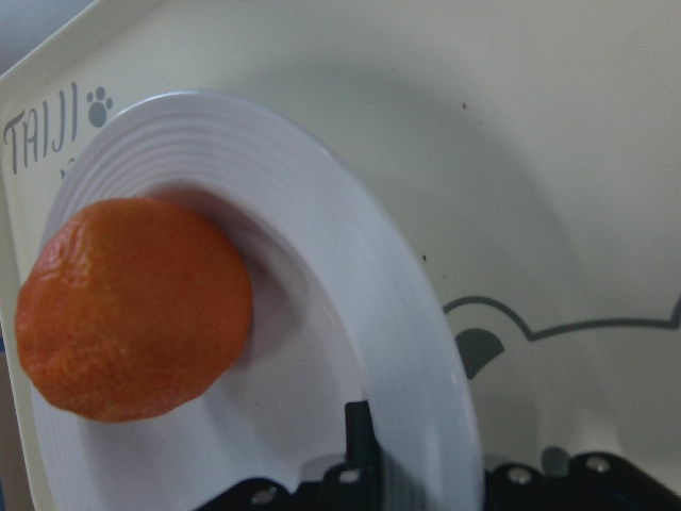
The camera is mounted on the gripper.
camera image wise should i go up or down to be aiming at the orange
In this camera frame, the fingers aim at the orange once they move up.

Left or right: where is the orange relative to the jaws?
In this image, the orange sits on the gripper's left.

For the tool to point directly at the white round plate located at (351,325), does it move up or down in the camera picture?
The gripper, to aim squarely at the white round plate, must move in the image up.

Give the horizontal offset in the image from the fingertips to the white round plate.
Measured left/right from the fingertips, the white round plate sits 1.0 cm left.

